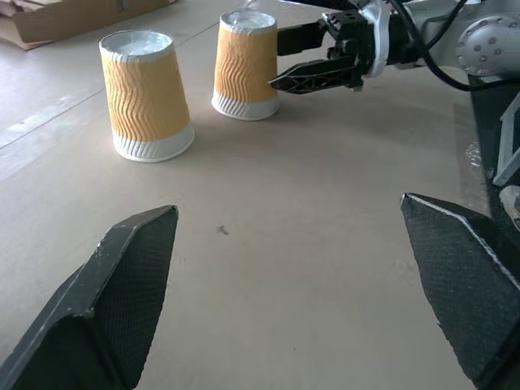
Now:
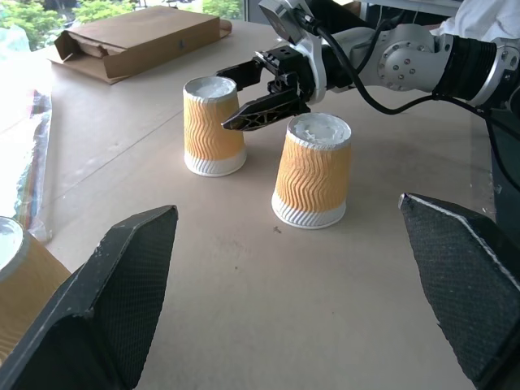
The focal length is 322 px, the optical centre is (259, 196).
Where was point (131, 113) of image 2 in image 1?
[49, 84]
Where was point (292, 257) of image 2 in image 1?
[243, 267]
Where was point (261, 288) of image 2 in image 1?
[199, 315]
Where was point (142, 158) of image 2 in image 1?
[55, 139]
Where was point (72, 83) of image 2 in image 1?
out of view
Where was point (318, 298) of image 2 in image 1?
[278, 327]
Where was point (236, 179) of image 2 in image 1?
[176, 165]
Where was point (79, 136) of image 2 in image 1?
out of view
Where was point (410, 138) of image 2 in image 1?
[388, 115]
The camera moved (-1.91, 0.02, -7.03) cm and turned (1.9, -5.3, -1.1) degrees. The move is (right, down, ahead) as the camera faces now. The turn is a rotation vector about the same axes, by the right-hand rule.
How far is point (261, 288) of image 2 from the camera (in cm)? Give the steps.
In image 1: (199, 315)
Lens distortion: small
Corrected for the turn = (199, 315) rotated by (-1.9, 5.3, 1.1) degrees = (226, 325)
Disparity in y = 325 - 288 = 37 px
Pixels from centre = 325 - 196 = 129 px
Depth = (focal length * move down - pixels from centre * move ahead) / disparity = (322 * 0.02 - 129 * (-7.03)) / 37 = (6.44 - (-906.87)) / 37 = 913.31 / 37 = 24.7 cm
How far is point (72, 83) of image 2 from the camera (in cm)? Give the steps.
In image 1: out of view, so can't triangulate
Depth ~ 52.2 cm
